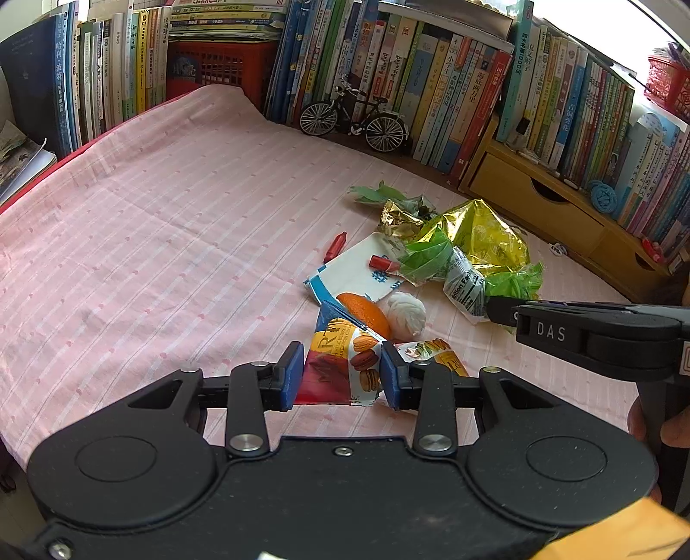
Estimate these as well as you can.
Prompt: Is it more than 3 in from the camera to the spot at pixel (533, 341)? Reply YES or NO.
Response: YES.

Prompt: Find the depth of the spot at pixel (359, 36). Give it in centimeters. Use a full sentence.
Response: The depth of the spot at pixel (359, 36) is 39.1 cm.

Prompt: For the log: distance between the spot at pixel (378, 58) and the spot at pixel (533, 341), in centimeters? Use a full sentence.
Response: The Euclidean distance from the spot at pixel (378, 58) to the spot at pixel (533, 341) measures 46.1 cm.

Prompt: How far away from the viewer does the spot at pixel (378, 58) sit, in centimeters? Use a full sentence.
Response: The z-distance from the camera to the spot at pixel (378, 58) is 41.2 cm.

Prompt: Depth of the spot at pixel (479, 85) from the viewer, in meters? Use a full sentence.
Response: Relative to the camera, the spot at pixel (479, 85) sits at a depth of 0.381 m.

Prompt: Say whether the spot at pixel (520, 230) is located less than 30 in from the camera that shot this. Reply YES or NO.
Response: YES.

